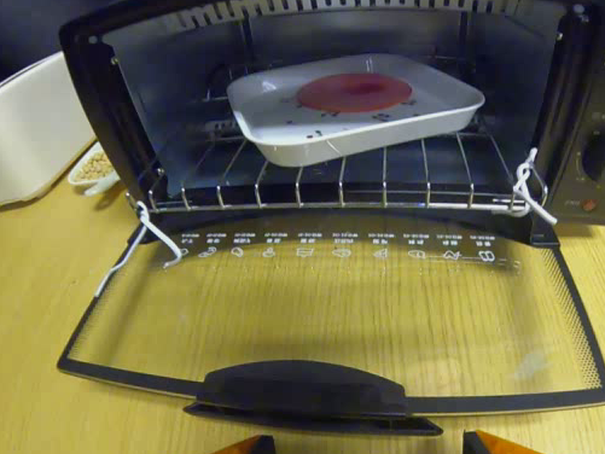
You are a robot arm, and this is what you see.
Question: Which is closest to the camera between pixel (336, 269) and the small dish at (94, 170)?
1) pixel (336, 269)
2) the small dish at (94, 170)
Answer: 1)

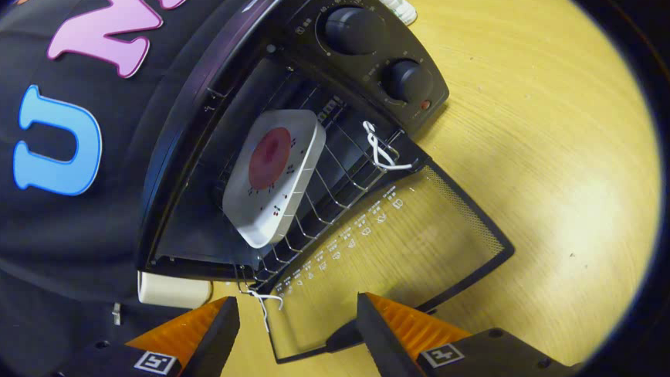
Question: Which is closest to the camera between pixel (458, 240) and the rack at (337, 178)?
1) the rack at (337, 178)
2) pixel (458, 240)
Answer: 2)

